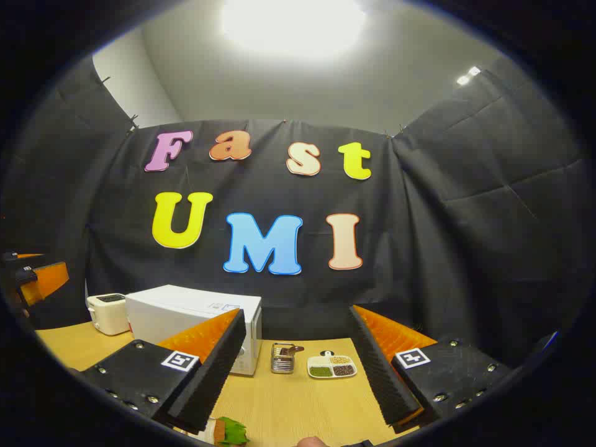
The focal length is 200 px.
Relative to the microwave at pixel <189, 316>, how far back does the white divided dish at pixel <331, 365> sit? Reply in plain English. Seen from the camera, the white divided dish at pixel <331, 365> lies further off than the microwave at pixel <189, 316> by about 7.0 centimetres.
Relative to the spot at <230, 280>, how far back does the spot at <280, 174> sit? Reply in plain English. Seen from the camera, the spot at <280, 174> lies further off than the spot at <230, 280> by about 16.8 centimetres.
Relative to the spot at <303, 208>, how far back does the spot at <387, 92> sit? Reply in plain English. Seen from the camera, the spot at <387, 92> lies further off than the spot at <303, 208> by about 58.6 centimetres.
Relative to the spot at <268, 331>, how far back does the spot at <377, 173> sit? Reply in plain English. Seen from the camera, the spot at <377, 173> lies further off than the spot at <268, 331> by about 27.0 centimetres.
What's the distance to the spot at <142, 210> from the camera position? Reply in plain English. The photo places the spot at <142, 210> at a depth of 81.1 centimetres.
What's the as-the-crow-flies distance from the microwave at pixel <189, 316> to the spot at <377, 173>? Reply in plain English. The microwave at pixel <189, 316> and the spot at <377, 173> are 112.5 centimetres apart.
